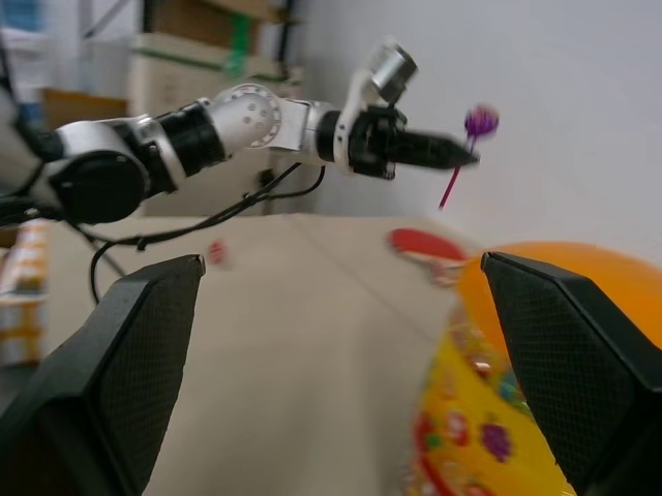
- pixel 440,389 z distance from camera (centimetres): 22.4
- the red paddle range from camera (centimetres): 75.4
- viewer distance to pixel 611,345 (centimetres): 6.1
